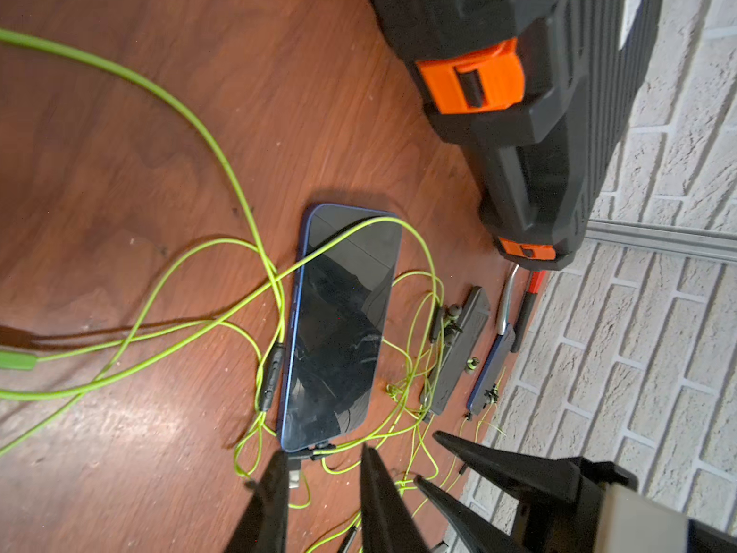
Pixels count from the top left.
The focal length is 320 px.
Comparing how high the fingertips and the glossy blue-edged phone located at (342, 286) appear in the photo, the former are lower.
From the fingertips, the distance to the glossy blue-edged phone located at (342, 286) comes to 10.8 cm.
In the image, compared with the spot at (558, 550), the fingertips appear higher.
